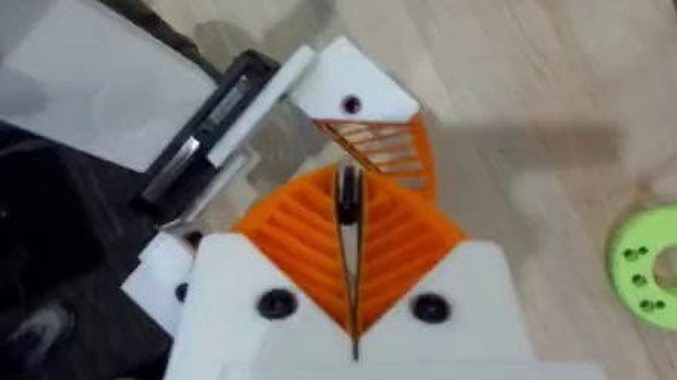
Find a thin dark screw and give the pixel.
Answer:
[347, 202]

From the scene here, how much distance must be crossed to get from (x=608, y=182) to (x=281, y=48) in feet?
0.89

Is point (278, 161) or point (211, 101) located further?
point (278, 161)

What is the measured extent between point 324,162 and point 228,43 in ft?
0.41

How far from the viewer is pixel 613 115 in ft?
1.34

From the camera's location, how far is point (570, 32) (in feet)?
1.34

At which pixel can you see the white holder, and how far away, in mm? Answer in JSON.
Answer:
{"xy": [341, 92], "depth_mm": 263}

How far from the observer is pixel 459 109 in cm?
42.8

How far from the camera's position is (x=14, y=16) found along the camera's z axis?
0.18 meters

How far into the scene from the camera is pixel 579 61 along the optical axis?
0.41 meters

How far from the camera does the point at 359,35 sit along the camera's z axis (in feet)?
1.43

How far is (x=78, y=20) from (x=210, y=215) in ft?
0.94

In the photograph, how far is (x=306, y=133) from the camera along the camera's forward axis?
452 mm

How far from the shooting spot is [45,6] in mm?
188

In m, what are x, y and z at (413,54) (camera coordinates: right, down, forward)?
(0.058, -0.106, 0.430)

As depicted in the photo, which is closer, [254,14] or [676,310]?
[676,310]

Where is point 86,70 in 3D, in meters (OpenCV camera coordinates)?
(-0.097, -0.046, 0.212)

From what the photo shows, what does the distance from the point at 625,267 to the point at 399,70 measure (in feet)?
0.72

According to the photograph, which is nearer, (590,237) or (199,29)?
(590,237)
